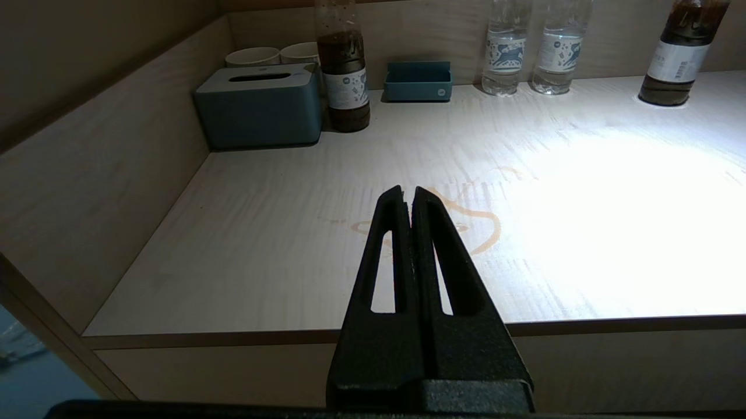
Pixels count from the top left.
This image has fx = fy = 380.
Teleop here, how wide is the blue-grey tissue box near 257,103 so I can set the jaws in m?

0.17m.

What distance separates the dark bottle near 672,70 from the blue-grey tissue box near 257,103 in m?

0.61m.

